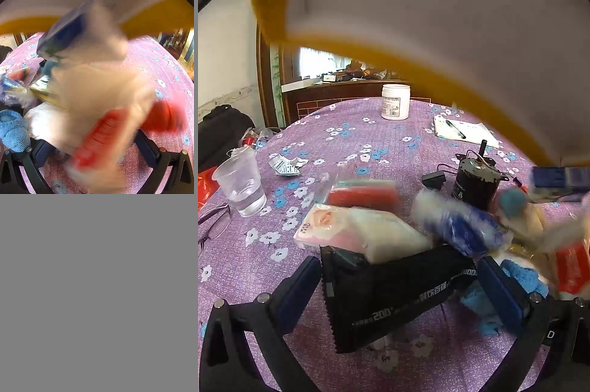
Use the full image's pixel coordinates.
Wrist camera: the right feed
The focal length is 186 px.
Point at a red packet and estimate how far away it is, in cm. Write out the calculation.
Pixel: (364, 193)
Edge pixels: (330, 189), (399, 196)
Size in the image = √((399 − 330)² + (196 − 189)²) = 69 px
Actual size ≈ 9.0 cm
Depth = focal length × actual size / size in the image = 186 × 9.0 / 69 = 24.3 cm
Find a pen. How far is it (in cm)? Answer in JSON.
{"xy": [459, 132], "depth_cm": 46.2}
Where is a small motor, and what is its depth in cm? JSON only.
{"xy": [475, 184], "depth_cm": 20.4}
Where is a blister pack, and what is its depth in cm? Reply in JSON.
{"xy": [286, 165], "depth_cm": 26.5}
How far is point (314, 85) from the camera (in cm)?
101.7
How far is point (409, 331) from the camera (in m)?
0.12
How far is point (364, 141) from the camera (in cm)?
38.7
